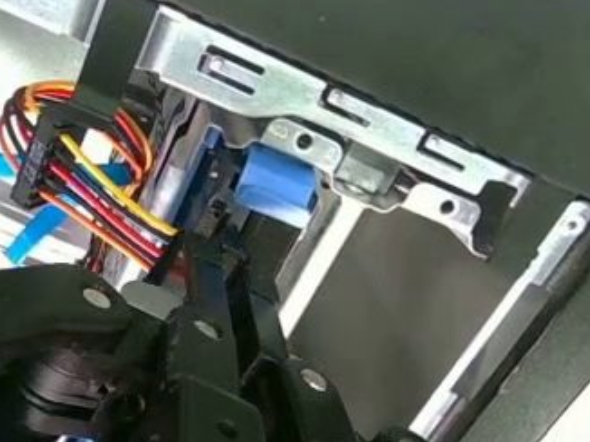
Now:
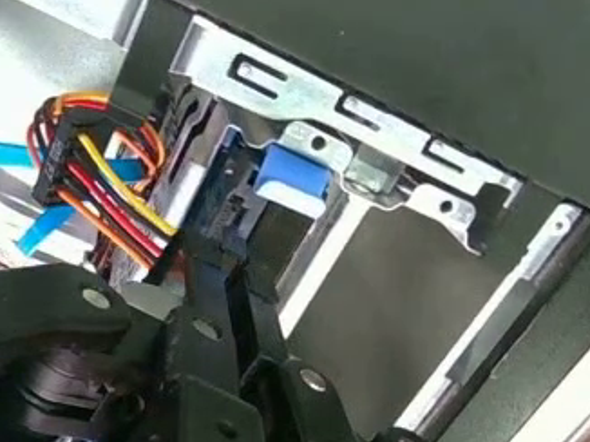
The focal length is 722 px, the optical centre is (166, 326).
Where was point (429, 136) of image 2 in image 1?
[424, 131]
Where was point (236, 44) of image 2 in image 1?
[207, 36]
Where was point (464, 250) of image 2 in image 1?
[469, 253]
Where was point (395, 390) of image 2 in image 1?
[400, 403]
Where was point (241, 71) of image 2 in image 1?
[213, 65]
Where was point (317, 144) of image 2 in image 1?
[303, 142]
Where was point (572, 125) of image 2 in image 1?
[584, 115]
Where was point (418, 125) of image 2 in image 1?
[412, 120]
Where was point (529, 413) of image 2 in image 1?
[544, 430]
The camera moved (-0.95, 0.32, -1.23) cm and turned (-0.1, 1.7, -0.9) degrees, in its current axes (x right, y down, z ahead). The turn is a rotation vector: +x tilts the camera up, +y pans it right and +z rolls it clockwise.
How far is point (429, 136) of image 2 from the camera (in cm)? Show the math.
Match in image 1: (424, 131)
Lens distortion: small
Without the rotation = (424, 131) rotated by (0.1, -1.7, 0.9) degrees = (403, 135)
Shift in x = 403 - 429 = -26 px
Pixels from centre = 403 - 166 = 237 px
Depth = (focal length * move right - pixels from centre * move ahead) / shift = (722 * (-0.95) - 237 * (-1.23)) / (-26) = (-685.9 - (-291.51)) / (-26) = -394.39 / (-26) = 15.2 cm
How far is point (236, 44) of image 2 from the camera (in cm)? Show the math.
Match in image 1: (207, 36)
Lens distortion: small
Without the rotation = (207, 36) rotated by (0.1, -1.7, 0.9) degrees = (190, 35)
Shift in x = 190 - 236 = -46 px
Pixels from centre = 190 - 166 = 24 px
Depth = (focal length * move right - pixels from centre * move ahead) / shift = (722 * (-0.95) - 24 * (-1.23)) / (-46) = (-685.9 - (-29.52)) / (-46) = -656.38 / (-46) = 14.3 cm
